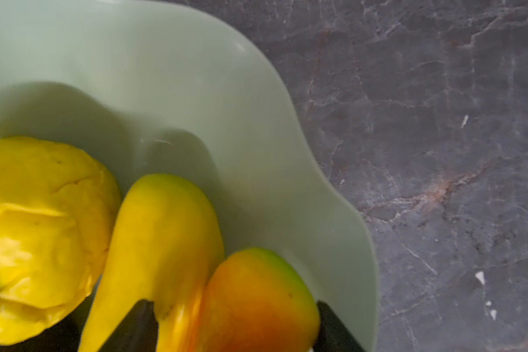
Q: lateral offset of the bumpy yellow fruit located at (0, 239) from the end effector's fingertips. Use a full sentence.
To line the gripper up with the bumpy yellow fruit located at (0, 239), it needs to move 6.8 centimetres to the left.
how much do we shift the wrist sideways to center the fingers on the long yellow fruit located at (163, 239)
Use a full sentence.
The left/right gap between the gripper fingers and the long yellow fruit located at (163, 239) measures 2.4 centimetres to the left.
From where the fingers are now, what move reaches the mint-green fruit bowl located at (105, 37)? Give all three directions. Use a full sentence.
Your fingertips get to the mint-green fruit bowl if you move the hand 4.0 centimetres to the left, 7.5 centimetres up and 3.5 centimetres forward.
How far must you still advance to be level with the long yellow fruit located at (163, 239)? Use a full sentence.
The fingertips would draw level with the long yellow fruit located at (163, 239) after a forward move of 1.5 centimetres.
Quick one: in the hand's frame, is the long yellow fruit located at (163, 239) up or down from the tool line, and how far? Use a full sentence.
In the gripper frame, the vertical correction needed to align with the long yellow fruit located at (163, 239) is 1.6 centimetres up.
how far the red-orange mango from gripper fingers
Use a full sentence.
The red-orange mango sits 1.3 centimetres from the gripper's fingertips.
